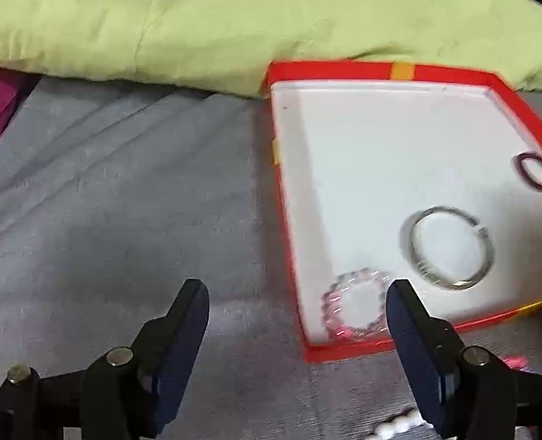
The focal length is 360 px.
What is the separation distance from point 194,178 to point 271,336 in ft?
0.451

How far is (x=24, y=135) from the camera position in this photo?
0.306 meters

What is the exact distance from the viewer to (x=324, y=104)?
12.71 inches

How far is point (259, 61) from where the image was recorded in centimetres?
30.7

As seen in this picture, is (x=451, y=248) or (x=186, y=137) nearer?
(x=451, y=248)

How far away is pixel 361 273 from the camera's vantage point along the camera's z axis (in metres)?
0.216

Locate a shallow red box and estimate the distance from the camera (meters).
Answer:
(470, 154), 0.279 meters

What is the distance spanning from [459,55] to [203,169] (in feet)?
1.031

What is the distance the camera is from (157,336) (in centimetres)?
8.8

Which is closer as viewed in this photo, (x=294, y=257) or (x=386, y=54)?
(x=294, y=257)

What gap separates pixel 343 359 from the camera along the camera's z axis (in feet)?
0.613

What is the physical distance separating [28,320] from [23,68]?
0.242 metres

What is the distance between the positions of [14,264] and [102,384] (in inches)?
8.52

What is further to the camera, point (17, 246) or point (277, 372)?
point (17, 246)

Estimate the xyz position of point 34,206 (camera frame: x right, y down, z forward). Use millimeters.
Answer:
(-196, -7, 251)

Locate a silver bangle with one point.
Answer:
(450, 254)

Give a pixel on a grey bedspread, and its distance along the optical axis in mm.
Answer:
[107, 202], 256 mm

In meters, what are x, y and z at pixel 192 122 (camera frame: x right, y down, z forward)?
(-0.073, -0.088, 0.315)

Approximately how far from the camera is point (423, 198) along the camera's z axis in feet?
0.818

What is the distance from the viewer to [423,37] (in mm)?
340

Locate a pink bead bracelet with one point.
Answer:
(353, 303)

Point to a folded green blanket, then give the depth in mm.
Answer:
(236, 21), 284 mm
